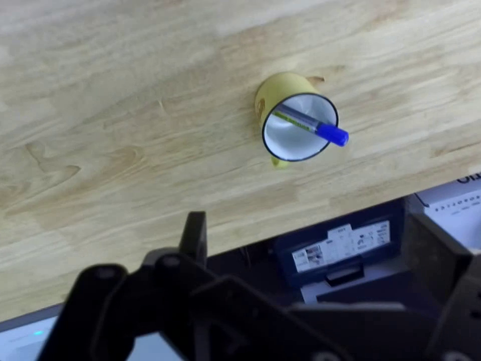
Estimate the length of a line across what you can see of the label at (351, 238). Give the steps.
Physical size ~ 29.4 cm
Opposite edges: (293, 259), (389, 226)
Size in pixels = sqrt((389 - 293)**2 + (259 - 226)**2) = 102 px
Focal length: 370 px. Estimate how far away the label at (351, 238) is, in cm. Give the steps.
Distance = focal length * physical size / size in pixels = 370 * 29.4 / 102 = 106.6 cm
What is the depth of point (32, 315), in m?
1.045
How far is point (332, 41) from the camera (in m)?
0.483
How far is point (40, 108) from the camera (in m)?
0.474
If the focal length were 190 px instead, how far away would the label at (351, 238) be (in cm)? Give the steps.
Distance = focal length * physical size / size in pixels = 190 * 29.4 / 102 = 54.8 cm
